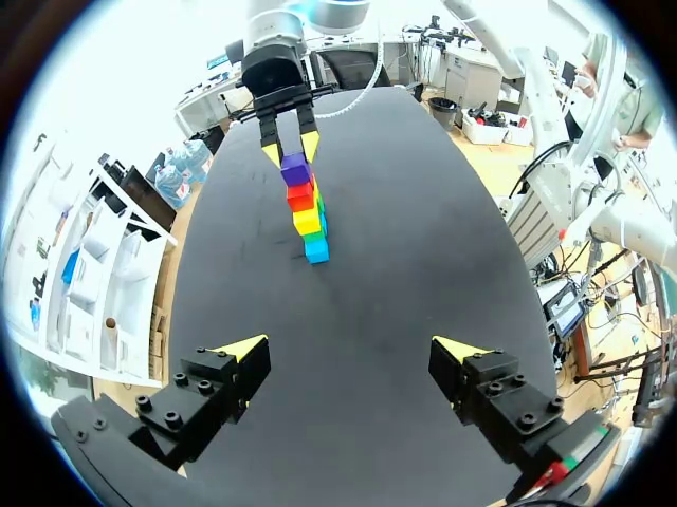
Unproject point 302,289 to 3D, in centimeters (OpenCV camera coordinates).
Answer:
(-7.2, 4.8, 33.5)

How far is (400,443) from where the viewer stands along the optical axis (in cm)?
21.3

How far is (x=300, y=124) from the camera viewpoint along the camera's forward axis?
0.788ft

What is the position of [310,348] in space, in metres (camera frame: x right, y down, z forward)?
(-0.054, 0.126, 0.292)

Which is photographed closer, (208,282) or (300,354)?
(300,354)

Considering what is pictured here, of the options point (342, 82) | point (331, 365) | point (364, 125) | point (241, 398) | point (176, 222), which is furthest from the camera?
point (176, 222)

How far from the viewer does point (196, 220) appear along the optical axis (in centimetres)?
45.1

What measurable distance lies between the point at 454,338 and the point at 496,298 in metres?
0.10

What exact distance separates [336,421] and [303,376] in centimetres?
8.0

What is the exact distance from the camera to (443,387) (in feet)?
0.28

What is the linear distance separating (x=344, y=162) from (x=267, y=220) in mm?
209

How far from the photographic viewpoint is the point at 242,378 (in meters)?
0.07

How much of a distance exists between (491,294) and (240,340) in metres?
0.40

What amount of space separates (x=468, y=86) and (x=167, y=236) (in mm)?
2768

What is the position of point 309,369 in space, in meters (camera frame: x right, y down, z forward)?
(-0.054, 0.153, 0.278)

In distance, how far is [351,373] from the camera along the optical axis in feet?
0.88

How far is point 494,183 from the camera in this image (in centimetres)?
133.2

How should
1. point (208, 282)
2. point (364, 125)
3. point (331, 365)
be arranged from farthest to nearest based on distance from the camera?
1. point (364, 125)
2. point (208, 282)
3. point (331, 365)

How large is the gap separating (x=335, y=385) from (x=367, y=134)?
21.41 inches

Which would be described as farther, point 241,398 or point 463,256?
point 463,256

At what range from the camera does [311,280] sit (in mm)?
340

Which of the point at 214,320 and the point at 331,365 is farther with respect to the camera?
the point at 214,320

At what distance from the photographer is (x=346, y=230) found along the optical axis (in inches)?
14.71
